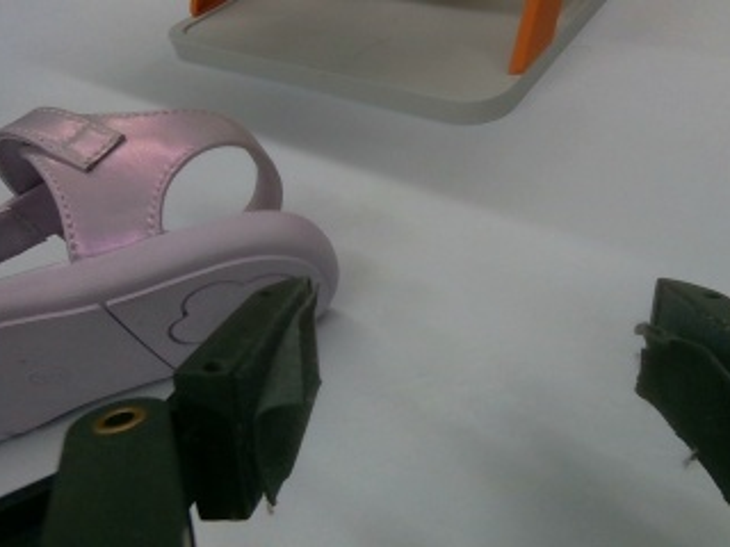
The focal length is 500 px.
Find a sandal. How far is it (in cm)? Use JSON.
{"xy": [74, 331], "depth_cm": 11.7}
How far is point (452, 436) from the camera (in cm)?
13.7
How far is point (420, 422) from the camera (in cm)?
14.1
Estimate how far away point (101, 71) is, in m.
0.316
